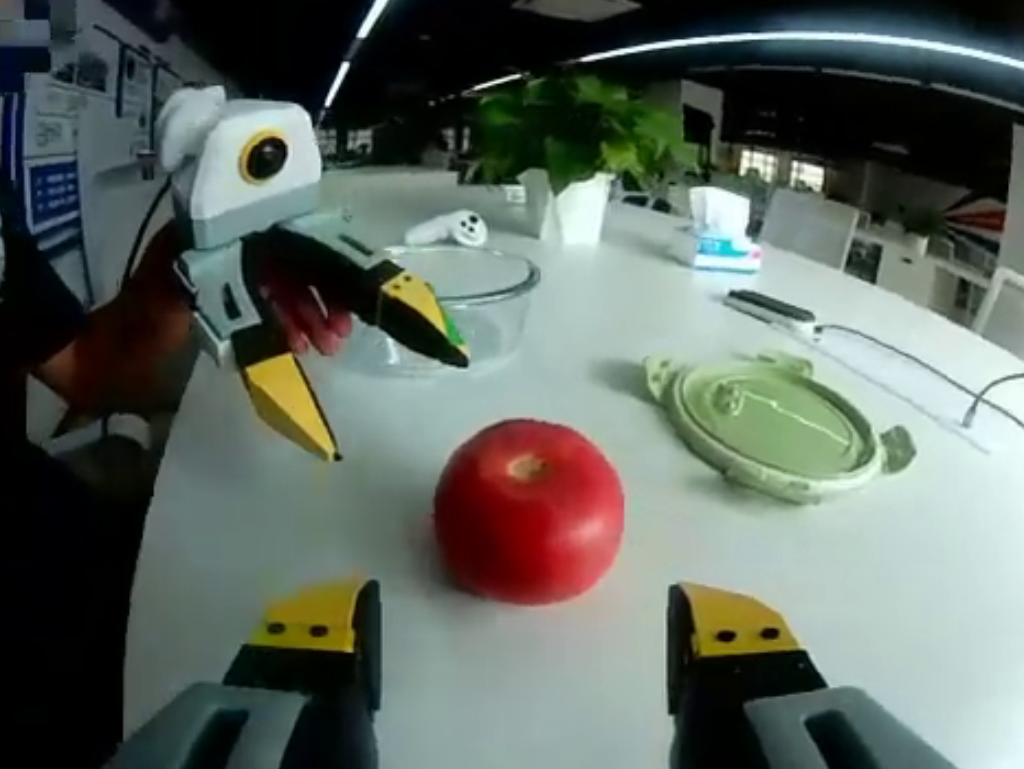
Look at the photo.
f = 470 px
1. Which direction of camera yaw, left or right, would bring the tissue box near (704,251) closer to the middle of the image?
Right
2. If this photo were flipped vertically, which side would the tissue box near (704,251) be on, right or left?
Right
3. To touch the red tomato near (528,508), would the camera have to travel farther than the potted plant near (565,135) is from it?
No
